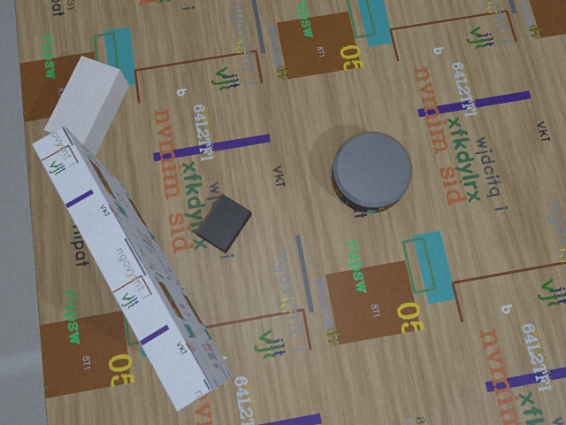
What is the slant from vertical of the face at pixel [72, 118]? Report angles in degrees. 90
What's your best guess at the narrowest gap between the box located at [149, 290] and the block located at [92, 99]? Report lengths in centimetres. 5.3
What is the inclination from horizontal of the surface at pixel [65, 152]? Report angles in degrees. 0
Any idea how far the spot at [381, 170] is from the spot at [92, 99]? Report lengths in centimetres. 32.1
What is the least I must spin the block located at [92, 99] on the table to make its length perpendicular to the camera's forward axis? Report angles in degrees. 69
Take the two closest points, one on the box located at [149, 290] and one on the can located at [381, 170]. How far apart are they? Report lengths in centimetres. 19.5
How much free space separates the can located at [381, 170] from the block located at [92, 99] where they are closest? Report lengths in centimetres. 25.4
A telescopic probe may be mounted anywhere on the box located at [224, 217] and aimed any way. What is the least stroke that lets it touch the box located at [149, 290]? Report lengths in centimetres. 4.1
